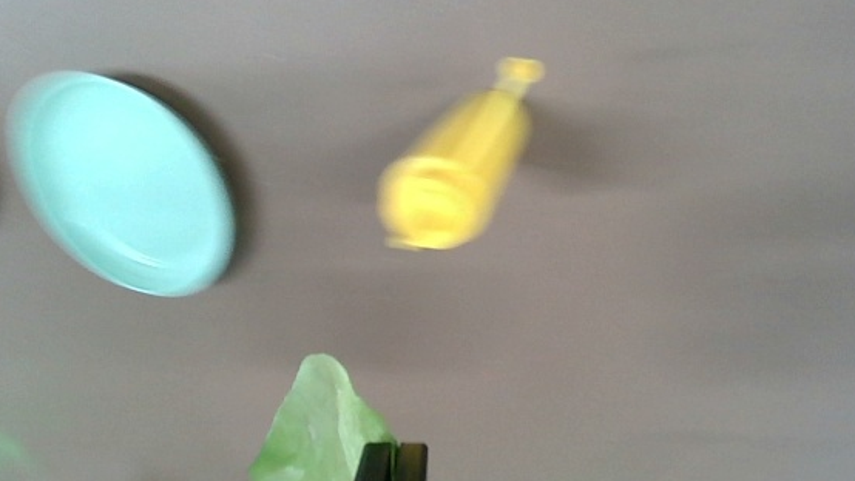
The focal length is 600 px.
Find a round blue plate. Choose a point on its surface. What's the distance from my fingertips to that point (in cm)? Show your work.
Where the fingertips would meet: at (398, 480), depth ≈ 16.4 cm
Round blue plate: at (119, 179), depth ≈ 51.8 cm
Ahead = object depth - fingertip depth = 51.8 - 16.4 = 35.4 cm
Right of the fingertips ≈ -26.7 cm
Down from the fingertips ≈ -13.3 cm
Total distance = √(ahead² + right² + down²) = √(35.4² + (-26.7)² + (-13.3)²) = 46.3 cm
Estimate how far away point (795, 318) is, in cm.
41.6
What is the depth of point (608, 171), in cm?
40.2
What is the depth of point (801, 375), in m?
0.437
